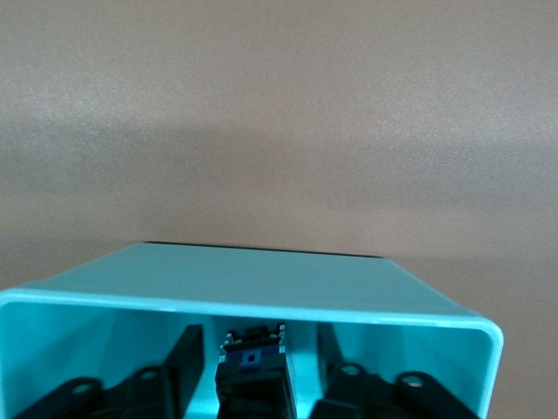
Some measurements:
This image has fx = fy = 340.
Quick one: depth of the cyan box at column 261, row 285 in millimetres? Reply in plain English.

From where the picture was taken, the cyan box at column 261, row 285 is about 110 millimeters away.

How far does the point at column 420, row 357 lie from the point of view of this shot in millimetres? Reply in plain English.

The point at column 420, row 357 is at a depth of 132 millimeters.

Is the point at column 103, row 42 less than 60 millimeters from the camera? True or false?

False.

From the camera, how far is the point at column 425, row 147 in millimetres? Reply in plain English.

By my estimate, the point at column 425, row 147 is 153 millimeters from the camera.

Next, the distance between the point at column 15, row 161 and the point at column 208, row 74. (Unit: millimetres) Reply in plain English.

The real-world distance between the point at column 15, row 161 and the point at column 208, row 74 is approximately 97 millimeters.

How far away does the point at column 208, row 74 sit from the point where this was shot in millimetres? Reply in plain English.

The point at column 208, row 74 lies at roughly 146 millimeters from the camera.

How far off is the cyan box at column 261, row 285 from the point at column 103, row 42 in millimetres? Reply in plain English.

The point at column 103, row 42 and the cyan box at column 261, row 285 are 123 millimeters apart.

